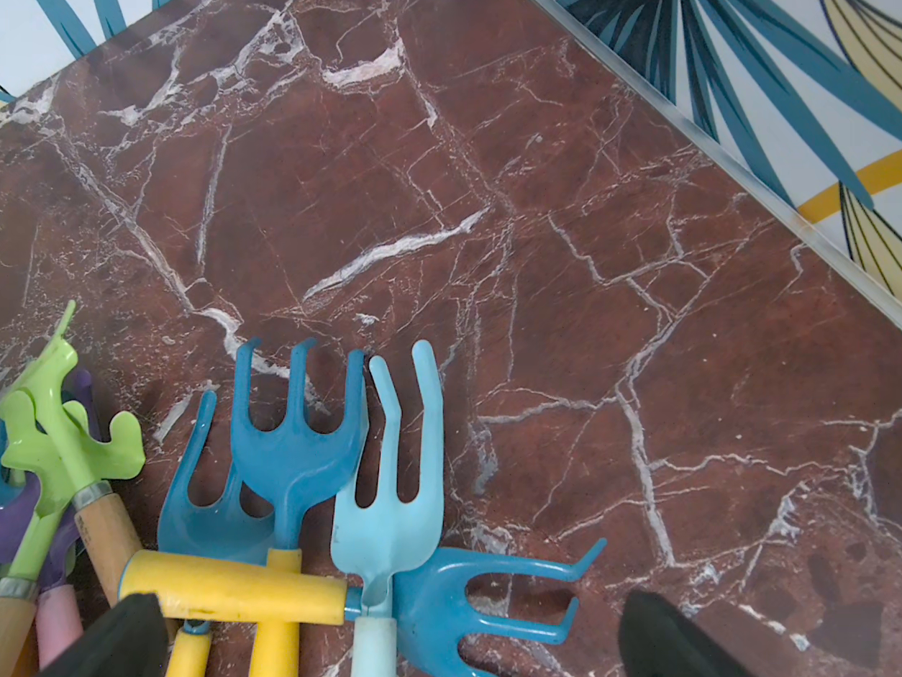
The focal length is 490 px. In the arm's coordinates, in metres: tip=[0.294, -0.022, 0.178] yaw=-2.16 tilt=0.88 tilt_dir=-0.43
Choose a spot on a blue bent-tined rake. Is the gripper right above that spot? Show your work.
Blue bent-tined rake: at (480, 626)
Spot straight below the gripper: (446, 588)
Gap right in the image ~ 0.014 m
Gap up in the image ~ -0.015 m
Image right, in the arm's axes = (cos(yaw), sin(yaw)) = (cos(-2.16), sin(-2.16)) = (-0.556, -0.831)
Image up, in the arm's axes = (-sin(yaw), cos(yaw)) = (0.831, -0.556)
Move = gap right * image right + gap up * image up = 0.014 * (-0.556, -0.831) + (-0.015) * (0.831, -0.556) = (-0.020, -0.003) m
Goal = tip + move = (0.294, -0.022) + (-0.020, -0.003) = (0.274, -0.025) m
Distance to move = sqrt((-0.020)**2 + (-0.003)**2) = 0.02022 m
Lined up (within 0.02 m)? 0.02022 >= 0.02, so no
